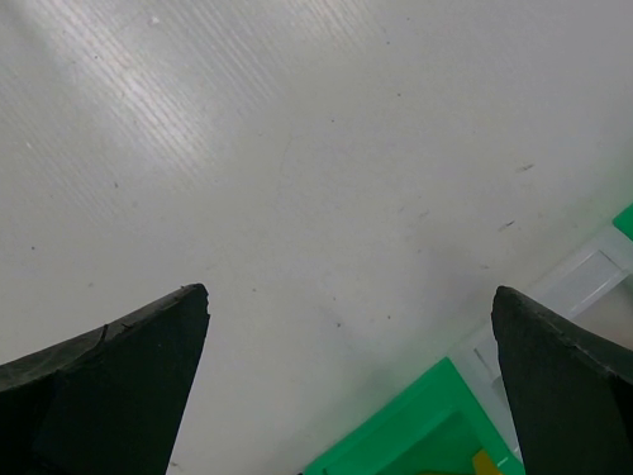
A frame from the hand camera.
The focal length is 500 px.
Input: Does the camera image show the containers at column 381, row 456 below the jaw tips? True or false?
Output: True
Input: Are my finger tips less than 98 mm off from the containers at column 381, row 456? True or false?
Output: False
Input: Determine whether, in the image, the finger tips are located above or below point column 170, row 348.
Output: Above
